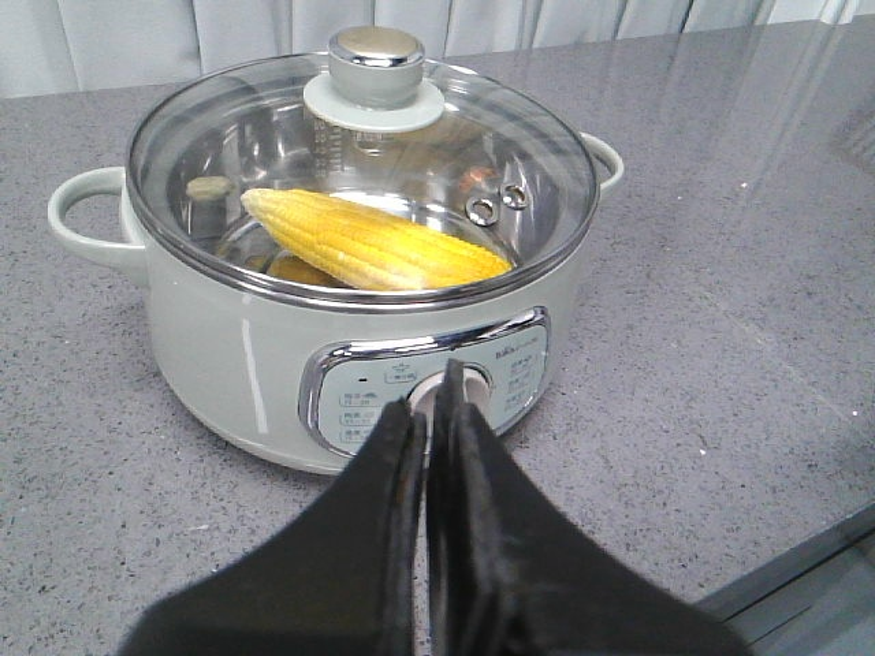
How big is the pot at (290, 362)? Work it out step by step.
Real size ≈ 25.7 cm
Edges: (175, 393), (536, 104)
Size in pixels = √((536 - 175)² + (393 - 104)²) = 462 px
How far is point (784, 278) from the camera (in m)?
0.526
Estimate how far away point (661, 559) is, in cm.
33.6
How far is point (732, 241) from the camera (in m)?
0.560
